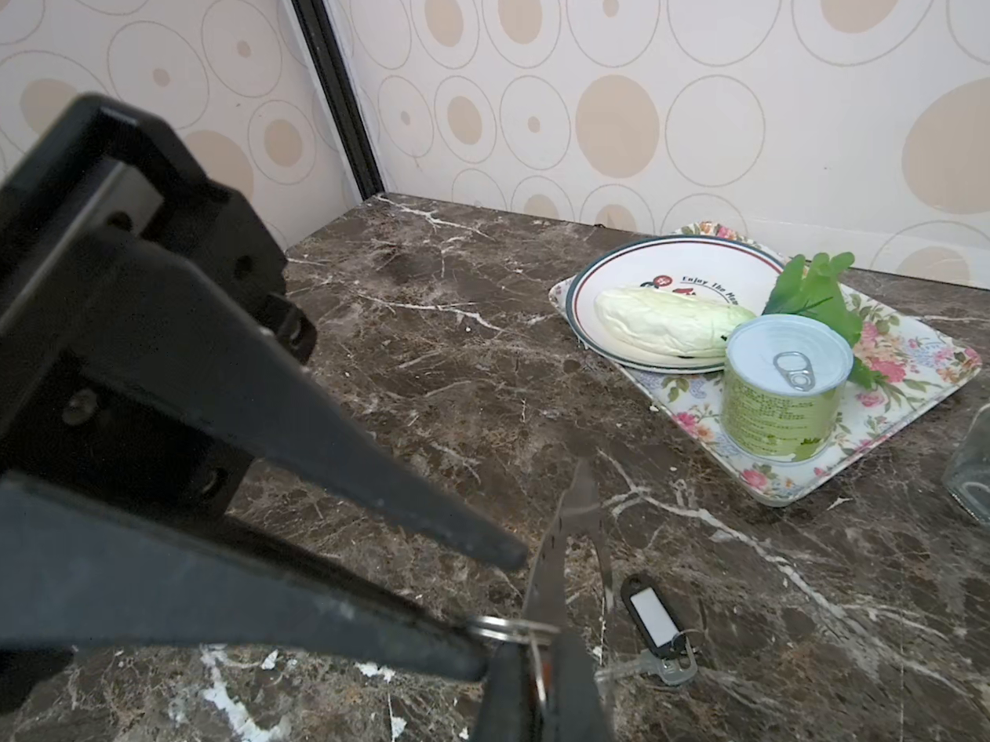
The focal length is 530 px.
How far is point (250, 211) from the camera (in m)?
0.13
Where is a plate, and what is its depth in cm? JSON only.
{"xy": [711, 269], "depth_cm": 50.9}
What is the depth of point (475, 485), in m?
0.38
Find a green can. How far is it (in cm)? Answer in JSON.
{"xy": [789, 361], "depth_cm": 33.4}
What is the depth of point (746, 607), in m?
0.29
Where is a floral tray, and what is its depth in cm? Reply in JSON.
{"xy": [926, 364], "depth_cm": 39.7}
